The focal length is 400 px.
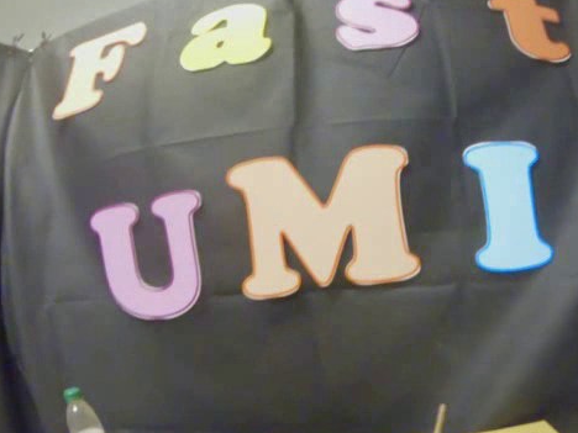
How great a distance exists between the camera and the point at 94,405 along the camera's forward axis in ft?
2.875

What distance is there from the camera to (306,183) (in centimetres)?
83.1

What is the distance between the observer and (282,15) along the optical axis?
90.2 centimetres

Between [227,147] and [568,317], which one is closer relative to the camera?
[568,317]

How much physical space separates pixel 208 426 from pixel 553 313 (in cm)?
82.4

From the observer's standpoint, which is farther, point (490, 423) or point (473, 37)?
point (473, 37)

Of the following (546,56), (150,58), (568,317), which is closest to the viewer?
(568,317)

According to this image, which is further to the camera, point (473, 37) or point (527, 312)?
point (473, 37)

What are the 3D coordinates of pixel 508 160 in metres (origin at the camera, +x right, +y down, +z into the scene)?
(0.434, -0.153, 0.743)

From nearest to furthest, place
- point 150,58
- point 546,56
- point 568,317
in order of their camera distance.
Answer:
point 568,317 < point 546,56 < point 150,58

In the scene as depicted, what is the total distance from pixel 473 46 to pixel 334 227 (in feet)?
1.906

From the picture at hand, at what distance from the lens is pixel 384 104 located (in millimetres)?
817

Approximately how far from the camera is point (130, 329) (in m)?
0.875

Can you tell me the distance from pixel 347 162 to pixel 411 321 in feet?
1.290

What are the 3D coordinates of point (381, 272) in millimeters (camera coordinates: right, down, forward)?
(181, 123, 776)

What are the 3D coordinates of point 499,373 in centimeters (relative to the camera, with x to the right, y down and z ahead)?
(42.9, 35.4, 68.5)

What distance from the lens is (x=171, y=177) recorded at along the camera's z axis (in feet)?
2.954

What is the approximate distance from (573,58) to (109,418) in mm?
1546

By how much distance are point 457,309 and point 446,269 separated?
96 mm

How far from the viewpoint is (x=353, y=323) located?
0.775 meters

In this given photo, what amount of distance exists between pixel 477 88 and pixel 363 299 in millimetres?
578

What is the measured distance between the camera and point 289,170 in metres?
0.842

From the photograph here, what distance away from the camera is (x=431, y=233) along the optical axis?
76.7 cm
